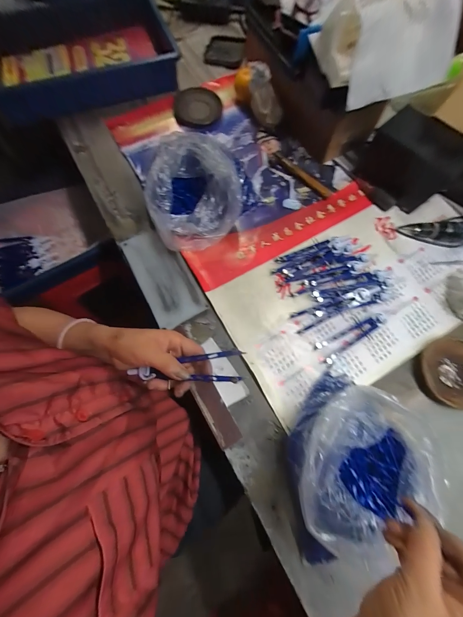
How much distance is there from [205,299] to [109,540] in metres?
0.319

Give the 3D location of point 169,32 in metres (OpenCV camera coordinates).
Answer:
(-0.165, -0.734, 0.644)

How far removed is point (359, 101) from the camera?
40.2cm

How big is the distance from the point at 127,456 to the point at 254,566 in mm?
837

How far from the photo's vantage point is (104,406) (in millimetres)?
273

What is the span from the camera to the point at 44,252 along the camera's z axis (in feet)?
2.093

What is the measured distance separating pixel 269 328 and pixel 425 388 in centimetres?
26.8

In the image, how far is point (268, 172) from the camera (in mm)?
534

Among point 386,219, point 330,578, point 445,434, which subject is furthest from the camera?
point 386,219

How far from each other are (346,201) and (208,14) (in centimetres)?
70.4

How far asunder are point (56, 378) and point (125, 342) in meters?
0.078

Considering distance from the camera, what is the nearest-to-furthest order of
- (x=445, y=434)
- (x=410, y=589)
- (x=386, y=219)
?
1. (x=410, y=589)
2. (x=445, y=434)
3. (x=386, y=219)

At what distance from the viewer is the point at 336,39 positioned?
0.350m

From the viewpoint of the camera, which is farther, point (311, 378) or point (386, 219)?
point (386, 219)

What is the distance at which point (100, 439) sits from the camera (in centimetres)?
24.7

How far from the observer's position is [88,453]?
0.229 m

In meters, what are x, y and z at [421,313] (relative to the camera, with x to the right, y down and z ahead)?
(0.345, 0.009, 0.439)

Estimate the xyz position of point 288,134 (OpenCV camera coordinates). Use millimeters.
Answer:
(131, -402, 561)

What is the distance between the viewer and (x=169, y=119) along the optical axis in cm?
58.2

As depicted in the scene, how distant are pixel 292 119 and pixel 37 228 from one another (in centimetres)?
76.4

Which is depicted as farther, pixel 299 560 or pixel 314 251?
pixel 314 251

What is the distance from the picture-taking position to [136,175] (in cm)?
51.8

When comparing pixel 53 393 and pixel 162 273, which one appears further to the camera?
pixel 162 273
